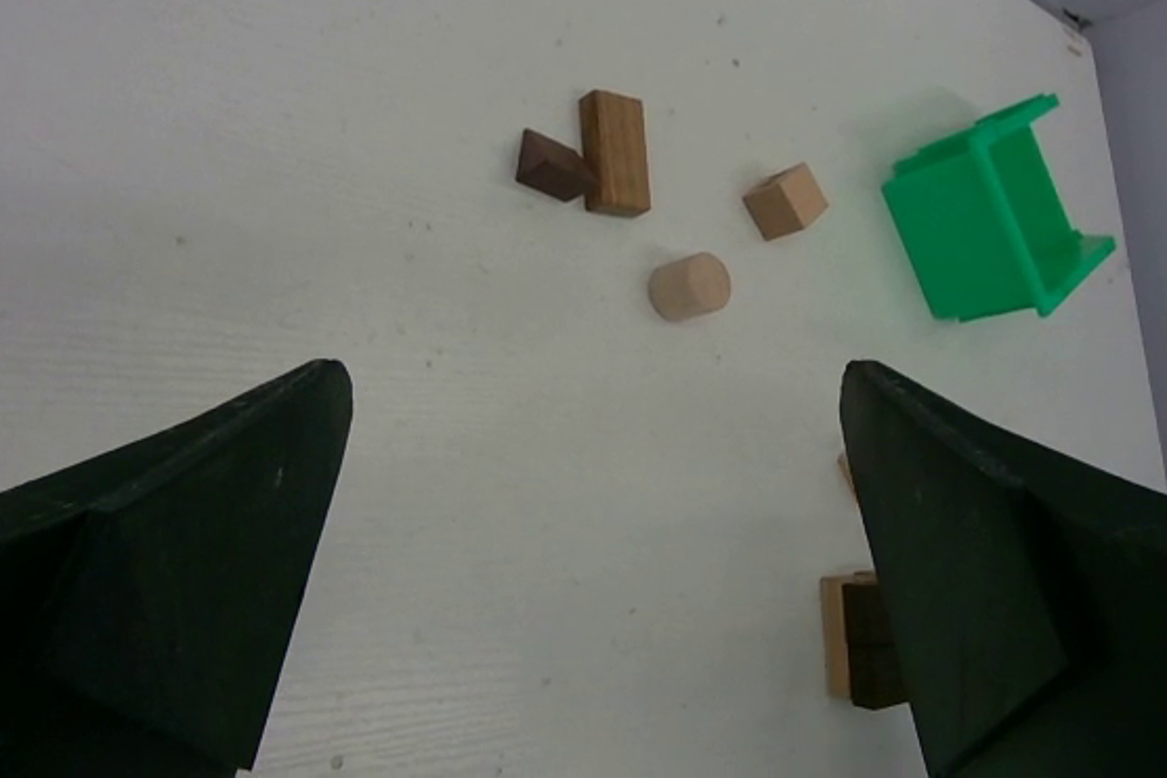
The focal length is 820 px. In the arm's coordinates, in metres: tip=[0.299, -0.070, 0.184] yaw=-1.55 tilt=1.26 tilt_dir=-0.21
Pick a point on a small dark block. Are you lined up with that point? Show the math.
Small dark block: pixel (553, 164)
Where the gripper would land if lowered straight down: (298, 493)
Error right in the picture ≈ 0.085 m
Error up in the picture ≈ 0.146 m
Picture right, in the arm's axes = (cos(yaw), sin(yaw)) = (cos(-1.55), sin(-1.55)) = (0.021, -1.000)
Picture up, in the arm's axes = (-sin(yaw), cos(yaw)) = (1.000, 0.021)
Move = error right × picture right + error up × picture up = 0.085 × (0.021, -1.000) + 0.146 × (1.000, 0.021) = (0.148, -0.082) m
Target = tip + move = (0.299, -0.070) + (0.148, -0.082) = (0.447, -0.152) m
Length of the move = √(0.148² + (-0.082)²) = 0.169 m
Lined up (within 0.02 m)? 0.169 ≥ 0.02, so no
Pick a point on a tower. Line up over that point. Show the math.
Tower: pixel (846, 636)
Where the gripper would land if lowered straight down: (298, 493)
Error right in the picture ≈ 0.293 m
Error up in the picture ≈ -0.059 m
Picture right, in the arm's axes = (cos(yaw), sin(yaw)) = (cos(-1.55), sin(-1.55)) = (0.021, -1.000)
Picture up, in the arm's axes = (-sin(yaw), cos(yaw)) = (1.000, 0.021)
Move = error right × picture right + error up × picture up = 0.293 × (0.021, -1.000) + (-0.059) × (1.000, 0.021) = (-0.053, -0.294) m
Target = tip + move = (0.299, -0.070) + (-0.053, -0.294) = (0.246, -0.364) m
Length of the move = √((-0.053)² + (-0.294)²) = 0.299 m
Lined up before the move (within 0.02 m)? 0.299 ≥ 0.02, so no
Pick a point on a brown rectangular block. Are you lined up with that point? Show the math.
Brown rectangular block: pixel (616, 152)
Where the gripper would land if lowered straight down: (298, 493)
Error right in the picture ≈ 0.122 m
Error up in the picture ≈ 0.166 m
Picture right, in the arm's axes = (cos(yaw), sin(yaw)) = (cos(-1.55), sin(-1.55)) = (0.021, -1.000)
Picture up, in the arm's axes = (-sin(yaw), cos(yaw)) = (1.000, 0.021)
Move = error right × picture right + error up × picture up = 0.122 × (0.021, -1.000) + 0.166 × (1.000, 0.021) = (0.169, -0.119) m
Target = tip + move = (0.299, -0.070) + (0.169, -0.119) = (0.468, -0.189) m
Length of the move = √(0.169² + (-0.119)²) = 0.207 m
Lined up (within 0.02 m)? 0.207 ≥ 0.02, so no
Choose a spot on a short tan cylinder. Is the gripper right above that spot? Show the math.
Short tan cylinder: pixel (687, 286)
Where the gripper would land if lowered straight down: (298, 493)
Error right in the picture ≈ 0.159 m
Error up in the picture ≈ 0.103 m
Picture right, in the arm's axes = (cos(yaw), sin(yaw)) = (cos(-1.55), sin(-1.55)) = (0.021, -1.000)
Picture up, in the arm's axes = (-sin(yaw), cos(yaw)) = (1.000, 0.021)
Move = error right × picture right + error up × picture up = 0.159 × (0.021, -1.000) + 0.103 × (1.000, 0.021) = (0.106, -0.157) m
Target = tip + move = (0.299, -0.070) + (0.106, -0.157) = (0.405, -0.227) m
Length of the move = √(0.106² + (-0.157)²) = 0.189 m
Lined up (within 0.02 m)? 0.189 ≥ 0.02, so no
